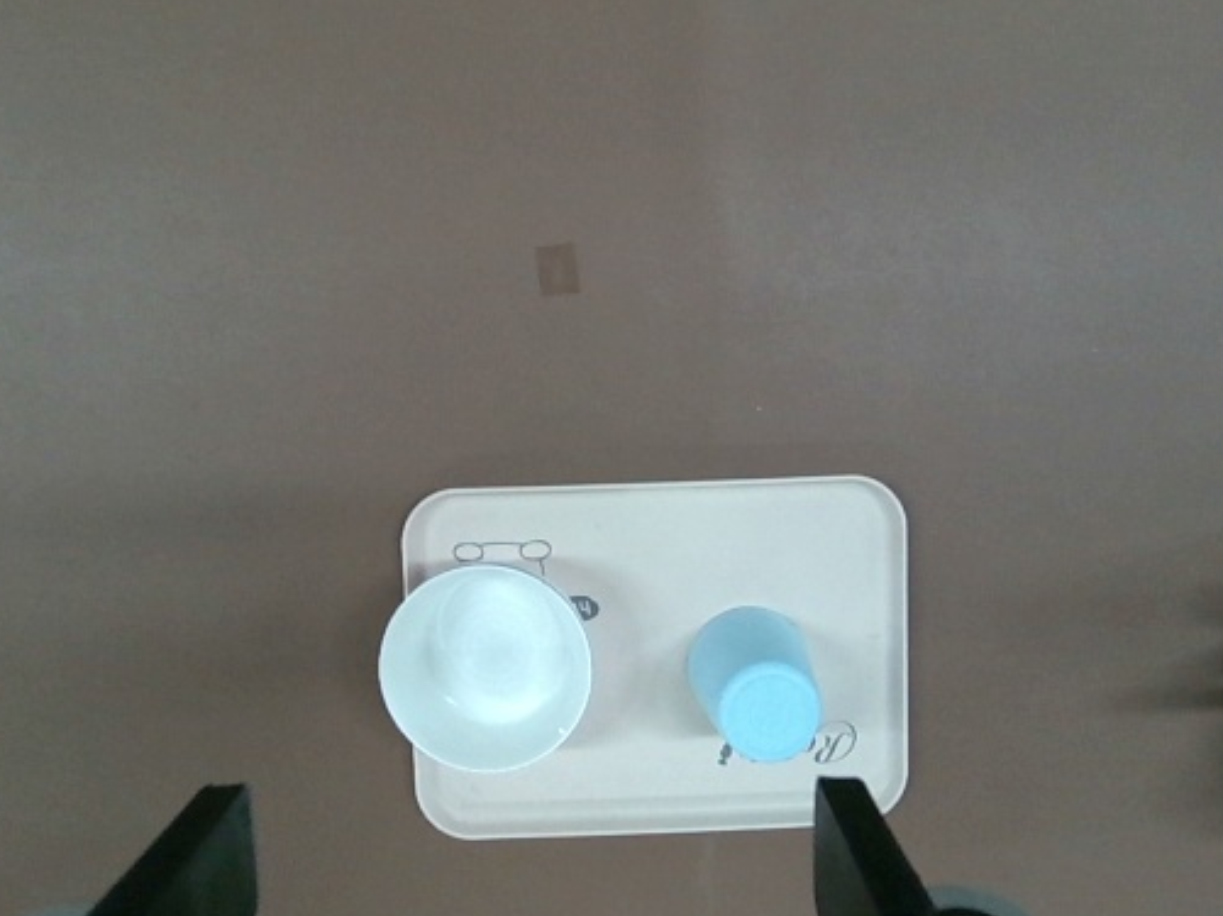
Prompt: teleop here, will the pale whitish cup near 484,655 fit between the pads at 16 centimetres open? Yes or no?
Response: yes

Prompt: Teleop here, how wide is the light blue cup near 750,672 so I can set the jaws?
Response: 6.4 centimetres

